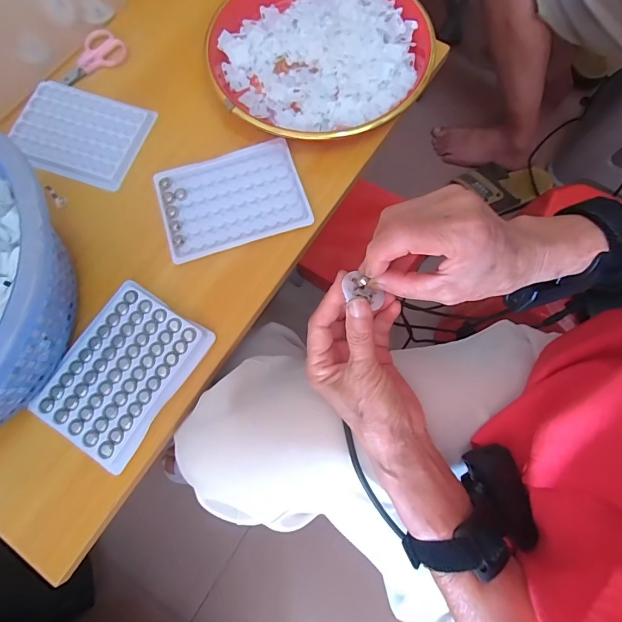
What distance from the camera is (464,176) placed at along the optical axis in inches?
33.27

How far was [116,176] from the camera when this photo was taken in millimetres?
368

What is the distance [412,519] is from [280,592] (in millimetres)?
755

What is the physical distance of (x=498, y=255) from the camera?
0.768 ft

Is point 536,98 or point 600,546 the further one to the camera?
point 536,98

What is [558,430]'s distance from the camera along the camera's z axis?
26.6 centimetres

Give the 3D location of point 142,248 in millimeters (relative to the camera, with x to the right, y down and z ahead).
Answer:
(-154, -58, 355)

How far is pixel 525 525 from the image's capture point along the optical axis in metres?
0.297

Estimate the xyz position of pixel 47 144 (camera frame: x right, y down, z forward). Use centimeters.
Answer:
(-25.4, -16.1, 37.4)

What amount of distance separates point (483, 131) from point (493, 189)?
14.8 centimetres

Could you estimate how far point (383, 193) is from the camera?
31.92 inches

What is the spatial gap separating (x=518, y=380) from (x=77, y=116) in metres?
0.483

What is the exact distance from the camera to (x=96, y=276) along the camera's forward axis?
34.5 cm

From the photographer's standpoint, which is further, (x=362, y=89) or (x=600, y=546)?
(x=362, y=89)

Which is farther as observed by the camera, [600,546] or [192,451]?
[192,451]

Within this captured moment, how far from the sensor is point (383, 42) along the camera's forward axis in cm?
38.7

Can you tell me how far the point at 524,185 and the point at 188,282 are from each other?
0.837 meters

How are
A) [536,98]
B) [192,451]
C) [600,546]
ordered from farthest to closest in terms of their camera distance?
[536,98]
[192,451]
[600,546]

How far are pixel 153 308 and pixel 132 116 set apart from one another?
20.2cm

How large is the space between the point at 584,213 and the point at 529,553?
244 mm

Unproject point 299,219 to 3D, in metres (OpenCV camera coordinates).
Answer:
(-0.010, -0.083, 0.350)

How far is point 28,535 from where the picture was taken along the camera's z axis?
0.953 feet

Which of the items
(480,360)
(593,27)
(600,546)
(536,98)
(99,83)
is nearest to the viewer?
(600,546)
